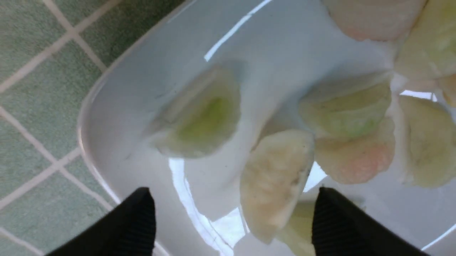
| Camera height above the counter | 5.7 in. |
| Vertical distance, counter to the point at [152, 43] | 0.8 in. |
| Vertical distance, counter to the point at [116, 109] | 0.7 in. |
